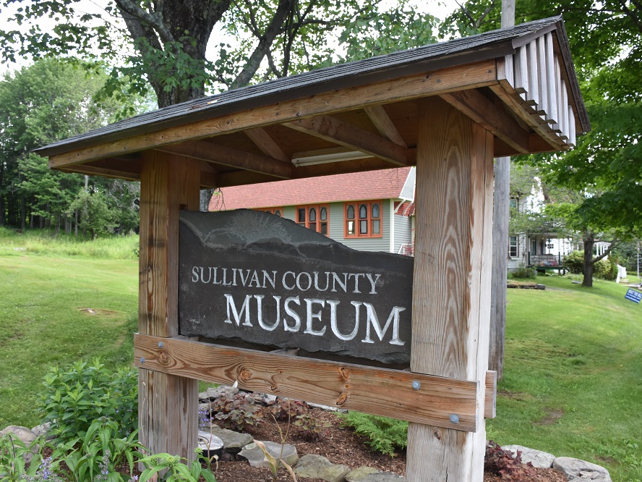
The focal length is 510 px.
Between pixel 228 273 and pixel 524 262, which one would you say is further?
pixel 524 262

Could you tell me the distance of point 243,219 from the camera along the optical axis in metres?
2.96

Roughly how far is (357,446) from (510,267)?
3242 centimetres

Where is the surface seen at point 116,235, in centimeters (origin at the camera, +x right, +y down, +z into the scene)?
(-1398, -37, 3488)

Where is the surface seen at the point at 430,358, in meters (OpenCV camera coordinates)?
(0.49, 0.52, 2.30)

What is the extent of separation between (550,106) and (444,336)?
3.39 feet

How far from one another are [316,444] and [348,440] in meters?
0.31

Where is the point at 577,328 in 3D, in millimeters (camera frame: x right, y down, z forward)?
(6549, 2228, 13300)

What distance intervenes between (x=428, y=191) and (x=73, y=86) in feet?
121

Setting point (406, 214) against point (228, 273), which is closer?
point (228, 273)

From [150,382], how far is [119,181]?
35127 mm

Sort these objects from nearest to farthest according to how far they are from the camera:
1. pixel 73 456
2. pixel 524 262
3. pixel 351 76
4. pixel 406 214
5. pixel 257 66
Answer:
1. pixel 351 76
2. pixel 73 456
3. pixel 257 66
4. pixel 406 214
5. pixel 524 262

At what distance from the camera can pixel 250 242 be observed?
2.89 meters

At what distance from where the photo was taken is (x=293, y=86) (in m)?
2.20

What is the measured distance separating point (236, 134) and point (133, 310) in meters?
8.28

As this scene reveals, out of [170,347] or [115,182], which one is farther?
[115,182]

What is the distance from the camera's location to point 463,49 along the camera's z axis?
67.8 inches

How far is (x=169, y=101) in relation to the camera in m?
8.33

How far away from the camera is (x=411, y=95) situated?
1.89 meters

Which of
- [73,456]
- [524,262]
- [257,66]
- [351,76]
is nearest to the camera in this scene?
[351,76]

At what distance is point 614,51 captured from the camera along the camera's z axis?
10267 millimetres

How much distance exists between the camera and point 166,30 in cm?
749

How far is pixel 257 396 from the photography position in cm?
514
